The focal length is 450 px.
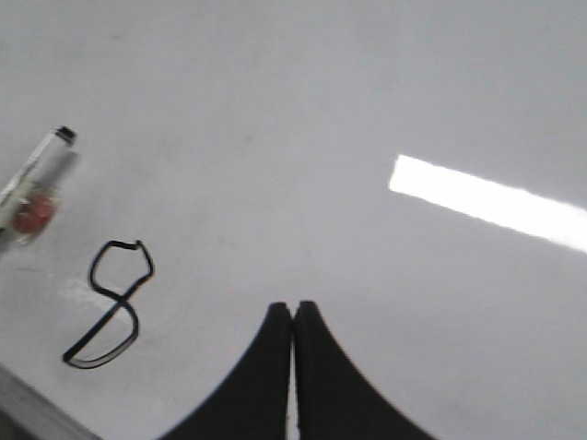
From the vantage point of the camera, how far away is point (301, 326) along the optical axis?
109 millimetres

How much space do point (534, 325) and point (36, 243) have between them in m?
0.322

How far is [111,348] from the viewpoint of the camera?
0.932 feet

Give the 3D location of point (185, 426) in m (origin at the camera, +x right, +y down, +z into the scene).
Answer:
(-0.015, 0.029, 0.065)

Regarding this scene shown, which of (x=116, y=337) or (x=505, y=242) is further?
(x=116, y=337)

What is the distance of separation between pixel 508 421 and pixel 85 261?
27.2 centimetres

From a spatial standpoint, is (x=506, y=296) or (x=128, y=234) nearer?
(x=506, y=296)

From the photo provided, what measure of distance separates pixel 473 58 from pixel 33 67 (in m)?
0.355

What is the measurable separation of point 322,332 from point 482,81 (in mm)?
266

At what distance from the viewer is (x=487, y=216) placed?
0.268m

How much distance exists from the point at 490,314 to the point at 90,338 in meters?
0.240

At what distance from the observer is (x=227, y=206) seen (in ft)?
1.001

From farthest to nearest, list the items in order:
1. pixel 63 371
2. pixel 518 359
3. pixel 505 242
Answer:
pixel 63 371 → pixel 505 242 → pixel 518 359

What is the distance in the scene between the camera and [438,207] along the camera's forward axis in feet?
0.907

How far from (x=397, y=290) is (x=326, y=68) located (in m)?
0.171

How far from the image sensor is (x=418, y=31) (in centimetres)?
32.9

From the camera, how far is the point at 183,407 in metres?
0.263

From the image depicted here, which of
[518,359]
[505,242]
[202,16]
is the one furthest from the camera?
[202,16]

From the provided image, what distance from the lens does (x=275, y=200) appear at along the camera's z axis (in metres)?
0.300

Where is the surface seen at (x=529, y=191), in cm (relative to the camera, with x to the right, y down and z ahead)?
(14.0, -1.7, 26.9)

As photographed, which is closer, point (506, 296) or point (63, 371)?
point (506, 296)

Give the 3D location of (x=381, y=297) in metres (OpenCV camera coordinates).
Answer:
(0.051, 0.045, 0.263)

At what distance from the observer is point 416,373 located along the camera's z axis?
246 millimetres
